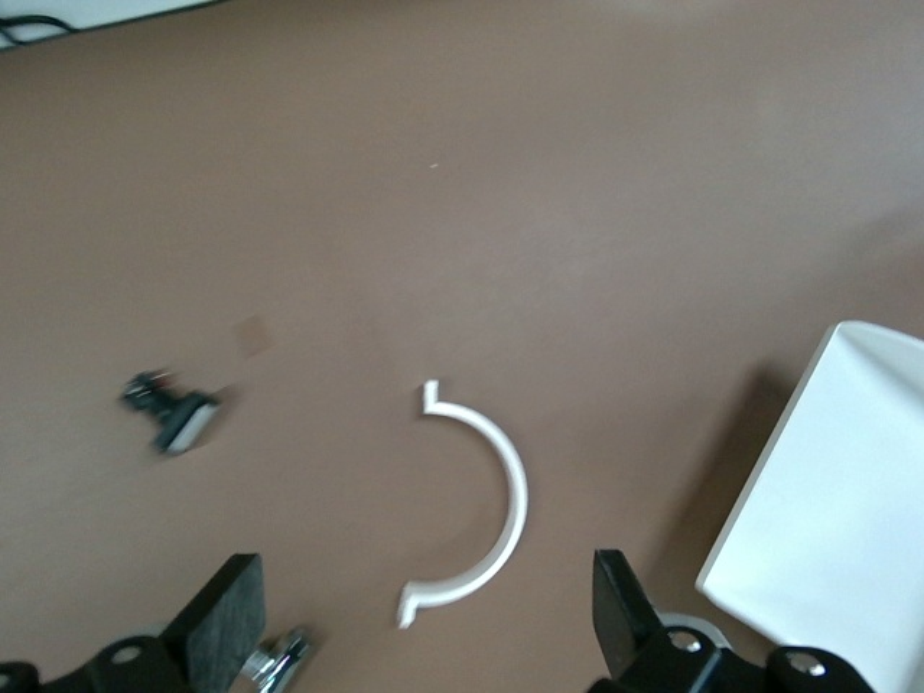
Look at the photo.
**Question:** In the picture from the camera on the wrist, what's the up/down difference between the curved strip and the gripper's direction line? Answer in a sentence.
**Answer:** In the end effector frame, the vertical misalignment between the approach axis and the curved strip is 15.7 cm down.

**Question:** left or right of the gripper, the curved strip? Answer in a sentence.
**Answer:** To bring the tool in line with the curved strip, nudge it left.

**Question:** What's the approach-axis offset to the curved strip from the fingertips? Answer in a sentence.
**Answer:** Ignoring sideways offset, the curved strip is ahead of the fingertips along the gripper's pointing direction by 27.1 cm.

